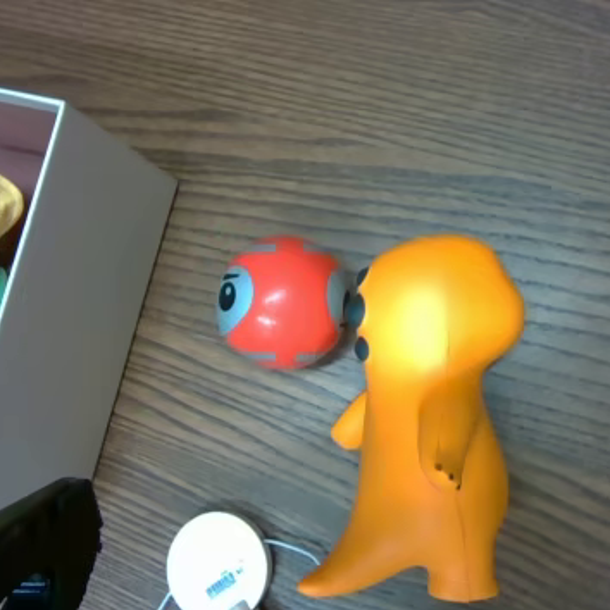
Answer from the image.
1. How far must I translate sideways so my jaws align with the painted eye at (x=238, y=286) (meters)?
Left: 0.048 m.
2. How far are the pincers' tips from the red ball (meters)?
0.141 m.
